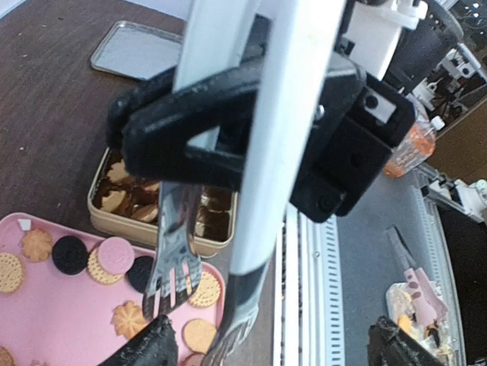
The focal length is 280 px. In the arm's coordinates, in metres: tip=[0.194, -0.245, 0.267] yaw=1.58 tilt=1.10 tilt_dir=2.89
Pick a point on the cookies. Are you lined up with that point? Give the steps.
Cookies: pixel (131, 318)
Going straight down, the gripper lands at: (173, 345)
Offset right in the picture: about -0.054 m
Offset up in the picture: about 0.023 m
Picture right, in the arm's axes = (cos(yaw), sin(yaw)) = (cos(1.58), sin(1.58)) = (-0.009, 1.000)
Picture up, in the arm's axes = (-sin(yaw), cos(yaw)) = (-1.000, -0.009)
Move = offset right * picture right + offset up * picture up = -0.054 * (-0.009, 1.000) + 0.023 * (-1.000, -0.009) = (-0.023, -0.054) m
Goal = tip + move = (0.194, -0.245) + (-0.023, -0.054) = (0.171, -0.299) m
Distance to move = sqrt((-0.023)^2 + (-0.054)^2) = 0.059 m
Lined up (within 0.02 m)? 0.059 >= 0.02, so no
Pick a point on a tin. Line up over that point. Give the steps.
Tin: pixel (122, 225)
Going straight down, the gripper lands at: (173, 345)
Offset right in the picture: about -0.083 m
Offset up in the picture: about 0.120 m
Picture right, in the arm's axes = (cos(yaw), sin(yaw)) = (cos(1.58), sin(1.58)) = (-0.009, 1.000)
Picture up, in the arm's axes = (-sin(yaw), cos(yaw)) = (-1.000, -0.009)
Move = offset right * picture right + offset up * picture up = -0.083 * (-0.009, 1.000) + 0.120 * (-1.000, -0.009) = (-0.119, -0.084) m
Goal = tip + move = (0.194, -0.245) + (-0.119, -0.084) = (0.075, -0.329) m
Distance to move = sqrt((-0.119)^2 + (-0.084)^2) = 0.146 m
Lined up to begin with (within 0.02 m)? 0.146 >= 0.02, so no
